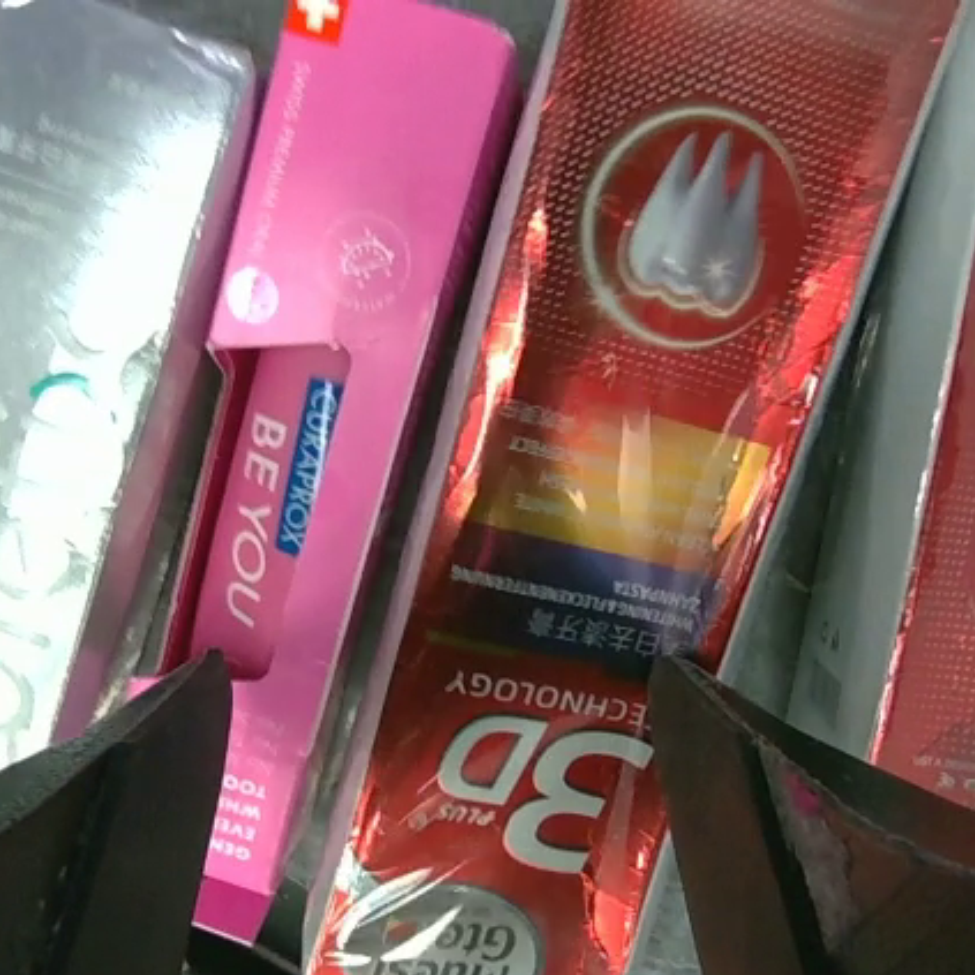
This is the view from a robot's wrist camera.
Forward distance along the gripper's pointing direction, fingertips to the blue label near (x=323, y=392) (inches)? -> 1.7
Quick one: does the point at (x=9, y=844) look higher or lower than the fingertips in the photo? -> lower
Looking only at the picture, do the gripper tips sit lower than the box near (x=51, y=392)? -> yes
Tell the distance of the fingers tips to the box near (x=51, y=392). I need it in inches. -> 3.2
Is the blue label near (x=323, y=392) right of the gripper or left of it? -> left
